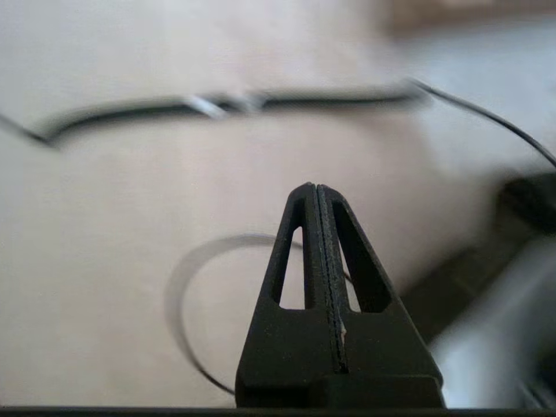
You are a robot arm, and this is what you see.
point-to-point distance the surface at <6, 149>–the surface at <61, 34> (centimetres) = 17.8
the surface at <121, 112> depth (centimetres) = 51.9
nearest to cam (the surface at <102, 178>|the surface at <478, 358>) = surface at <478, 358>
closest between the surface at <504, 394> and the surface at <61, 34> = surface at <504, 394>
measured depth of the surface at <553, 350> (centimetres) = 34.1
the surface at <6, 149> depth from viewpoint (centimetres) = 53.1
